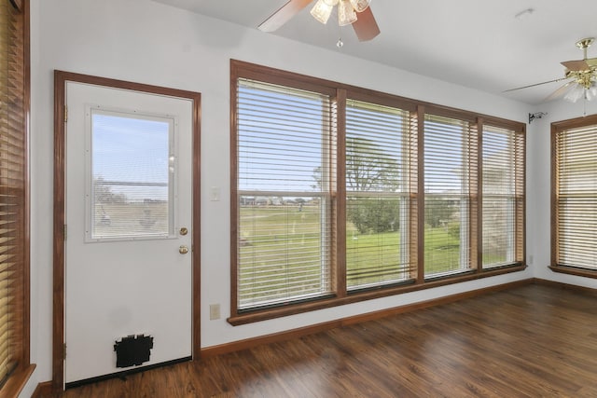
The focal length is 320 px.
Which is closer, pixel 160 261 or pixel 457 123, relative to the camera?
pixel 160 261

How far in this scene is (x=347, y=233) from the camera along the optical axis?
329cm

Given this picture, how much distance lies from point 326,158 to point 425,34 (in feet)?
4.61

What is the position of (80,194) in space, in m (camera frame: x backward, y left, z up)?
(-2.15, 1.48, 0.03)

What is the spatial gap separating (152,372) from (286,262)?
4.38ft

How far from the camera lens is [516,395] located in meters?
2.05

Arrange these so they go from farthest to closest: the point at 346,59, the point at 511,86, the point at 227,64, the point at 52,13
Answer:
the point at 511,86 → the point at 346,59 → the point at 227,64 → the point at 52,13

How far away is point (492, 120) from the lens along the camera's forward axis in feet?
14.6

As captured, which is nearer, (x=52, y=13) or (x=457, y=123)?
(x=52, y=13)

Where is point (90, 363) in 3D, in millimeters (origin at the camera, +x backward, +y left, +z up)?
(-2164, 1417, -1127)

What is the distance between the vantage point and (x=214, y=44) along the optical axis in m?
2.58

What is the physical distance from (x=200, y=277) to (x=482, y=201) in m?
3.86

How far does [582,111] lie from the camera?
4473 millimetres

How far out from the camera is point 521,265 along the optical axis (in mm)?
4852

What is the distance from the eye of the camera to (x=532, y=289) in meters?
4.63

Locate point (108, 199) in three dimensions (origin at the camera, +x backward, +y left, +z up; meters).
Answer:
(-2.22, 1.33, 0.00)

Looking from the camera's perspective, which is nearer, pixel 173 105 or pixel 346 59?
pixel 173 105

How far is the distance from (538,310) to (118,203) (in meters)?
4.50

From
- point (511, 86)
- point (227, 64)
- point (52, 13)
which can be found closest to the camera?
point (52, 13)

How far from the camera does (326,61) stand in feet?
10.2

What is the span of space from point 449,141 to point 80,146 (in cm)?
393

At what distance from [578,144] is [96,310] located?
241 inches

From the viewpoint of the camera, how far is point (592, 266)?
4430 millimetres
